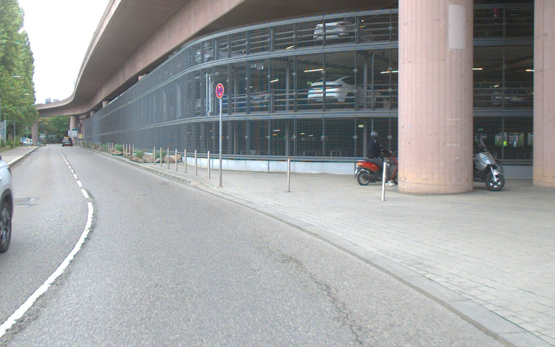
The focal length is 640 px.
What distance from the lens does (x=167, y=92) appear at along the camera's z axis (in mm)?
41195

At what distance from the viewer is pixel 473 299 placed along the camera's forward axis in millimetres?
5914

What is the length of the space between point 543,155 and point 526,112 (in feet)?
18.5

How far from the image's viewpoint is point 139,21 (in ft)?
159

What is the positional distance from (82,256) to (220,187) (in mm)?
10618

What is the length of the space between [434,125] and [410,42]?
2259mm

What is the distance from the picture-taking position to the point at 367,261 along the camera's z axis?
26.1 feet

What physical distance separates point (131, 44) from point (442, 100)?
47946 mm

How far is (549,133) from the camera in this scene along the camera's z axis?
19.1 metres

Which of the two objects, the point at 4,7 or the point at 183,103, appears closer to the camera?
the point at 183,103

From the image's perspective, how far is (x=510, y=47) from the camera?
25572mm

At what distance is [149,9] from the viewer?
4396cm

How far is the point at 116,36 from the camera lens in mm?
55619

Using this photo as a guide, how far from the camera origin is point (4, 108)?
7662 centimetres

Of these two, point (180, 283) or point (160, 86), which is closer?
point (180, 283)

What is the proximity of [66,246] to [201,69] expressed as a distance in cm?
2416

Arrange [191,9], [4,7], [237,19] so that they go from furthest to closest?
[4,7]
[191,9]
[237,19]

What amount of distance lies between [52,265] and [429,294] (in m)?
4.53

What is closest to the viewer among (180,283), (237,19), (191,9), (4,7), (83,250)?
(180,283)

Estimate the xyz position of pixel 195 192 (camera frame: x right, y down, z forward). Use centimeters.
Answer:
(-231, 52, 1799)

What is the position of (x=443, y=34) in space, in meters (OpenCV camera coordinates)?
(4.38, -3.50, 16.74)

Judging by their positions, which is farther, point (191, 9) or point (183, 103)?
point (191, 9)

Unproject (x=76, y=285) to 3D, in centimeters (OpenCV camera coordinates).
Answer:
(-213, 113, 675)
